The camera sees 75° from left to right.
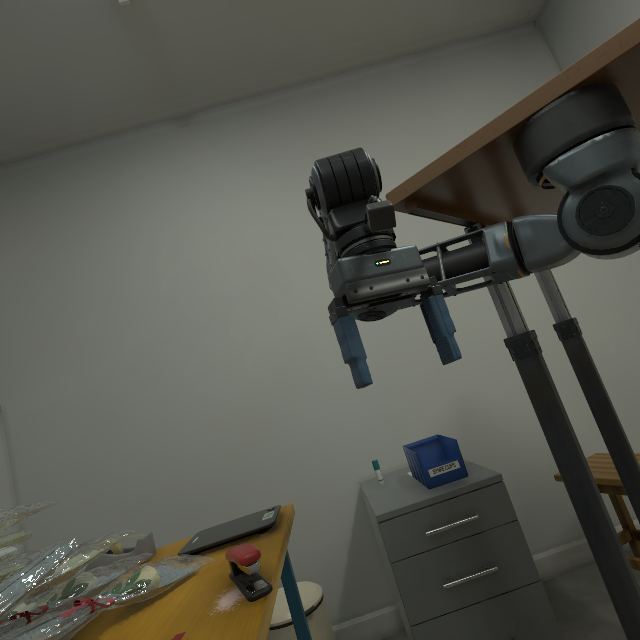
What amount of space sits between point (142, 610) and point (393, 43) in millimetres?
2495

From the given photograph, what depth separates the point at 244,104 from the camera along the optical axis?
7.223ft

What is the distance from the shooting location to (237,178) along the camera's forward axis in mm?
2119

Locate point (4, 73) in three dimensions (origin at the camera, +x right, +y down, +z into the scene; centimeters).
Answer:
(-127.1, -99.3, 168.3)

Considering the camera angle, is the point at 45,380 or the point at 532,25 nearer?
the point at 45,380

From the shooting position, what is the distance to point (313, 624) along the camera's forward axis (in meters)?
1.370

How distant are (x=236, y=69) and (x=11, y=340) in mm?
1668

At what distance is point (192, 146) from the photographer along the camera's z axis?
2154 mm

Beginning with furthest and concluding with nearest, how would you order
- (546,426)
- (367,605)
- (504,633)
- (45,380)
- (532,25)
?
1. (532,25)
2. (45,380)
3. (367,605)
4. (504,633)
5. (546,426)

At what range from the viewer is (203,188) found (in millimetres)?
2108

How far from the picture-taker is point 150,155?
7.033 feet

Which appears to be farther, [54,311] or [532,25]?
[532,25]

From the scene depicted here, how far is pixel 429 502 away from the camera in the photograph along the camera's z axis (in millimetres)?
1302

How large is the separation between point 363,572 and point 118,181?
7.110ft

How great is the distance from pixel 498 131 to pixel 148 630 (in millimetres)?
893

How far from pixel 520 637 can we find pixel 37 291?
2350 millimetres

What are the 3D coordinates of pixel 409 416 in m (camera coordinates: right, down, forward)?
(0.405, 0.437, 1.891)

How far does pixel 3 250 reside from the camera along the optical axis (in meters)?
2.043

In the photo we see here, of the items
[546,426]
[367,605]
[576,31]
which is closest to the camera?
[546,426]

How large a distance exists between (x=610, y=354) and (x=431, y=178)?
1.739 metres

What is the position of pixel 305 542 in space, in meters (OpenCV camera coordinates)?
(-0.062, 0.952, 1.789)

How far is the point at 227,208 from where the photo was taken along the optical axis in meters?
2.087
